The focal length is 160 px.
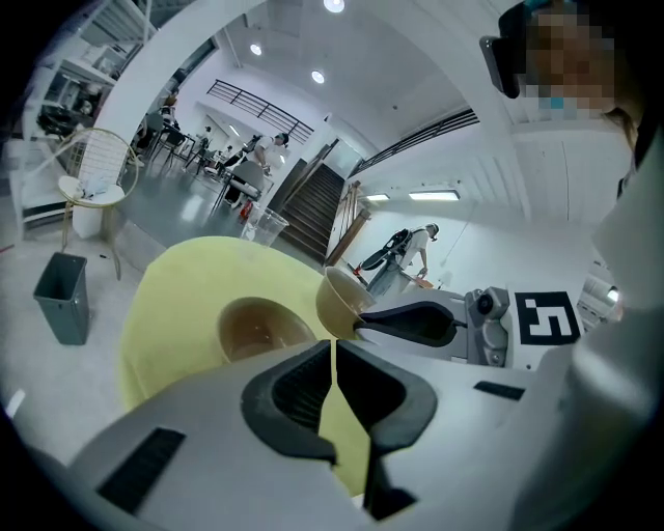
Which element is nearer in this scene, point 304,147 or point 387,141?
point 304,147

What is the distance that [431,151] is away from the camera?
1.847 meters

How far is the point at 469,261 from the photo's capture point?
186.8cm

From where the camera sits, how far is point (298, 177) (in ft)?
7.599

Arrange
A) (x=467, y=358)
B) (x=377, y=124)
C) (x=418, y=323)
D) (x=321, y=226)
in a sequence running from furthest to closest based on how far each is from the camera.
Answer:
1. (x=377, y=124)
2. (x=321, y=226)
3. (x=418, y=323)
4. (x=467, y=358)

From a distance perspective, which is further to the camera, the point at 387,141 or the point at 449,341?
the point at 387,141

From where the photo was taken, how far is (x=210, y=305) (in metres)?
0.181

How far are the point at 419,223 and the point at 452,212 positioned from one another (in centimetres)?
75.7

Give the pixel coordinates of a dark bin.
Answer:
(62,296)

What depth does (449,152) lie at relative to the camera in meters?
1.621

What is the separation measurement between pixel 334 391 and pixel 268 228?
0.322m

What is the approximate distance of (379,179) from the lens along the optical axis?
12.365 feet

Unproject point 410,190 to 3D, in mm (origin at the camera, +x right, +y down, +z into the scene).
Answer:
(1863, -1753, 3306)

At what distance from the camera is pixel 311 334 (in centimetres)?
19.0

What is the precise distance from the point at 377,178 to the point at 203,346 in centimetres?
453.7

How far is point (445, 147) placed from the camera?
158.9 cm

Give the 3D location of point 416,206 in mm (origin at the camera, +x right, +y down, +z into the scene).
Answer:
(2057, -1389, 3426)

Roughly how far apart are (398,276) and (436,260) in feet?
2.431
